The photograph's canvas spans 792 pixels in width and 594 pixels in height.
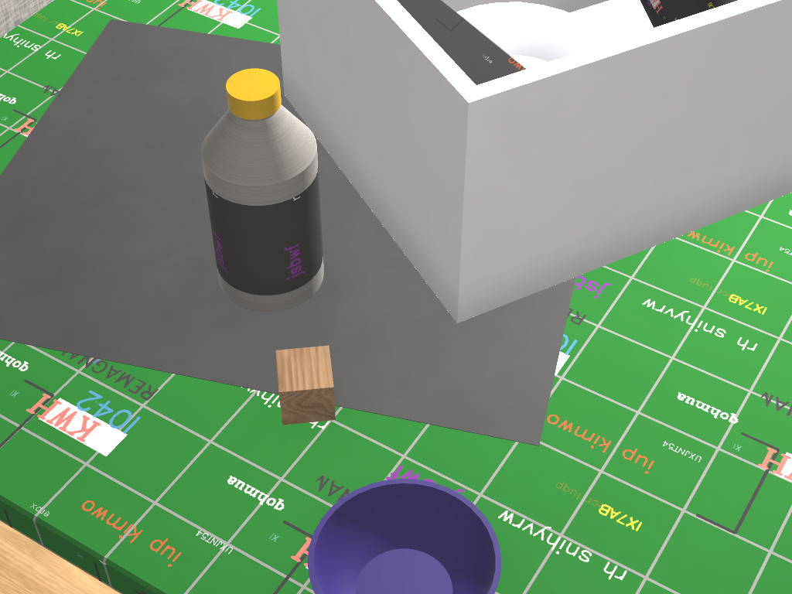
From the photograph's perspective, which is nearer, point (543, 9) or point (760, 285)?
point (760, 285)

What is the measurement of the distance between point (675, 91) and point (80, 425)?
395 mm

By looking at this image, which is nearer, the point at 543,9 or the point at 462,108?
the point at 462,108

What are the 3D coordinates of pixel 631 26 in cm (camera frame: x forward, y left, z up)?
(101.0, -18.5, 21.2)

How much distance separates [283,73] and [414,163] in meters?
0.212

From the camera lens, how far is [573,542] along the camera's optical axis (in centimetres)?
68.5

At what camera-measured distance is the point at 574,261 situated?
811mm

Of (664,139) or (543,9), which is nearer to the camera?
(664,139)

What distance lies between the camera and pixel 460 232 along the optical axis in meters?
0.741

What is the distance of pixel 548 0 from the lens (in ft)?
3.293

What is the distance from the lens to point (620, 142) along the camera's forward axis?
0.754 m

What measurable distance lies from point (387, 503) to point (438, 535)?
32 mm

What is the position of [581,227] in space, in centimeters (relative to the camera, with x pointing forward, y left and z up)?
(79.1, -11.4, 4.3)

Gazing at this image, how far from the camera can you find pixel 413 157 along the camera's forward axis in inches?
30.19

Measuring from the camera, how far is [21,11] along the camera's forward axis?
4.068 feet

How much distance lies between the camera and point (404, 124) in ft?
2.497

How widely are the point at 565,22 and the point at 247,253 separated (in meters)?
0.319

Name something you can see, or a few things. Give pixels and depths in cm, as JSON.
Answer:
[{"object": "block", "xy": [305, 385], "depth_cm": 72.2}]
